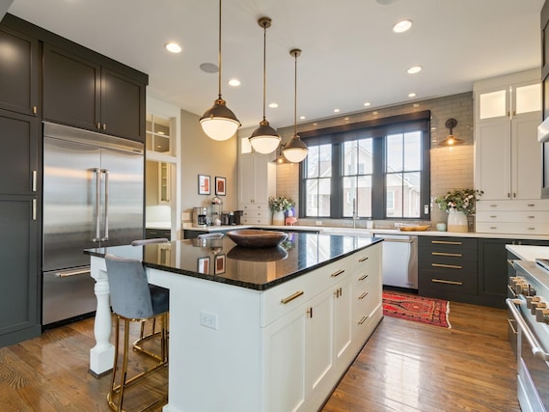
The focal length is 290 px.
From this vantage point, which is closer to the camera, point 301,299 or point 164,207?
point 301,299

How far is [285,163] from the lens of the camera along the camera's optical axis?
6012 millimetres

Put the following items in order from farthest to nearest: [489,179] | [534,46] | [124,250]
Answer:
1. [489,179]
2. [534,46]
3. [124,250]

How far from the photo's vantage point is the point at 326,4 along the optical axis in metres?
2.51

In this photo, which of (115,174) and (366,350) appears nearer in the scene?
(366,350)

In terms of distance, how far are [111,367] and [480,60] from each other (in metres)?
4.84

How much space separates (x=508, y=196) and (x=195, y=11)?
13.8ft

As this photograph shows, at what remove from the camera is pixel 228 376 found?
1359 mm

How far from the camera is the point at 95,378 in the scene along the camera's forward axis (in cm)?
209

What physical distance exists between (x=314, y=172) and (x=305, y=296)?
4.57 metres

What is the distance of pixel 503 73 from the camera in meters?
3.76

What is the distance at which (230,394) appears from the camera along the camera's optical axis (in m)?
1.35

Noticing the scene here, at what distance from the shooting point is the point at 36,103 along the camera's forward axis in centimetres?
281

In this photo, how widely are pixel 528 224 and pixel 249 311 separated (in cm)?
407

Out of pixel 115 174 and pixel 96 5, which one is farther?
pixel 115 174

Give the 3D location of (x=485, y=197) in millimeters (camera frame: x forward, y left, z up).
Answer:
(3897, -2796, 114)

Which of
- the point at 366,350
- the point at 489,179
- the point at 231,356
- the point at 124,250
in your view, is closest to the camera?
the point at 231,356

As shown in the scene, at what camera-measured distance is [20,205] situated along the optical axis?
270cm

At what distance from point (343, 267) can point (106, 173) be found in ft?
9.44

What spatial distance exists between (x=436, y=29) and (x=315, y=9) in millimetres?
1256

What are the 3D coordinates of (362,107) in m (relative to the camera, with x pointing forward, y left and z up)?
(5.04, -1.51, 1.70)

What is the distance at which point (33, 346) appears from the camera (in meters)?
2.59

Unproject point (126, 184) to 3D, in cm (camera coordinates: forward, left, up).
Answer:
(361, 185, 26)
